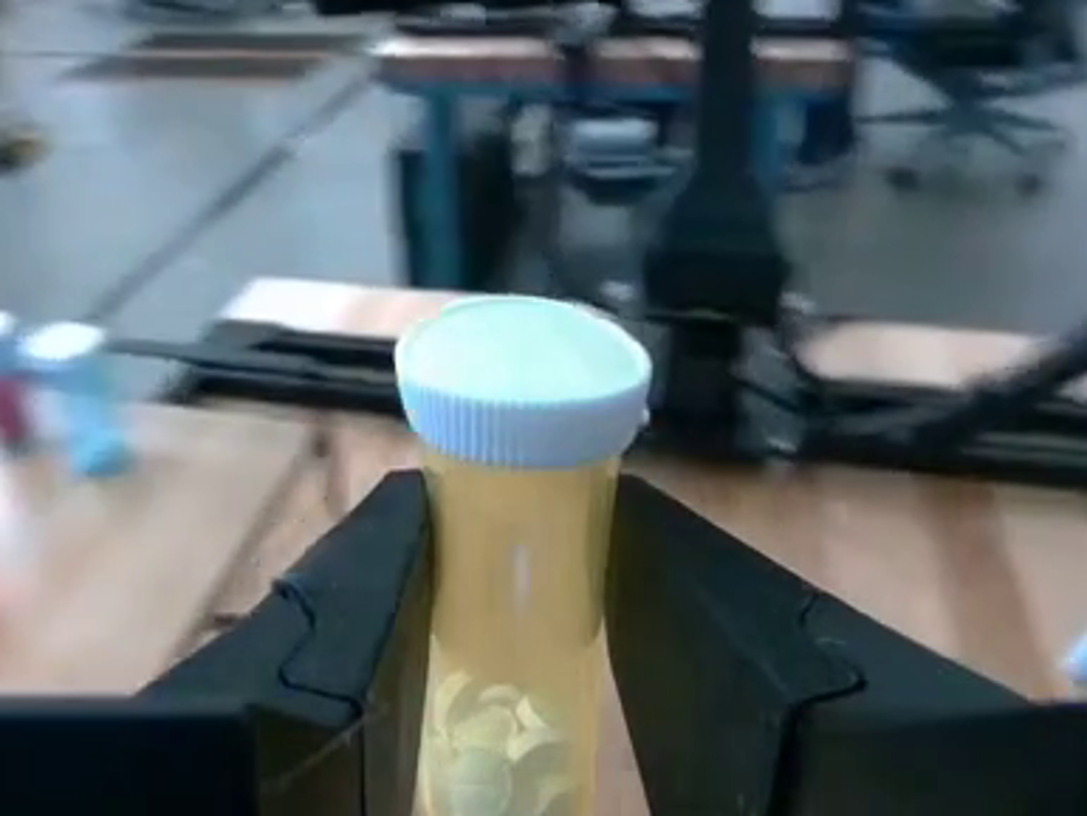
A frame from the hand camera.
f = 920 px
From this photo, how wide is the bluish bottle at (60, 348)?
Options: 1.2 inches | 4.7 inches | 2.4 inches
1.2 inches
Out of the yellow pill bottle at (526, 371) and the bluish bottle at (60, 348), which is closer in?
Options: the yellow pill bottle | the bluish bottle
the yellow pill bottle
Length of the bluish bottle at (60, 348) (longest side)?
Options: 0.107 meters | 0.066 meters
0.066 meters
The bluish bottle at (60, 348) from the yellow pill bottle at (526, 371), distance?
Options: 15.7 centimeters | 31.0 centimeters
31.0 centimeters
